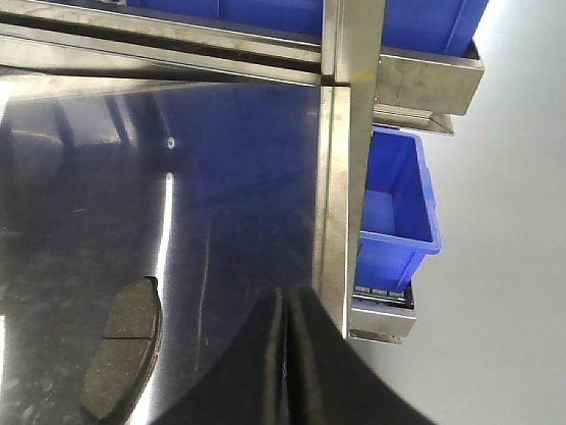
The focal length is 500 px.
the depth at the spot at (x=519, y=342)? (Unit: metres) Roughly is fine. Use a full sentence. The spot at (x=519, y=342) is at a depth of 1.27 metres.
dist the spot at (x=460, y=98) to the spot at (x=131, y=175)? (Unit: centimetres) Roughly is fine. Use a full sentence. The distance from the spot at (x=460, y=98) to the spot at (x=131, y=175) is 42 centimetres.
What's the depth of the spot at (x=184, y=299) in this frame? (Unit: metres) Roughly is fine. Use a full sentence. The spot at (x=184, y=299) has a depth from the camera of 0.38 metres.
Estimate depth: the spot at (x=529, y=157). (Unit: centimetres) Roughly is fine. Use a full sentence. Looking through the camera, the spot at (x=529, y=157) is about 179 centimetres away.
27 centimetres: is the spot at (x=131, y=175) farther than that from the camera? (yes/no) yes
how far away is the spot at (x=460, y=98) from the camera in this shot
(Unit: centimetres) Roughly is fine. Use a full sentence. The z-distance from the camera to the spot at (x=460, y=98) is 64 centimetres.
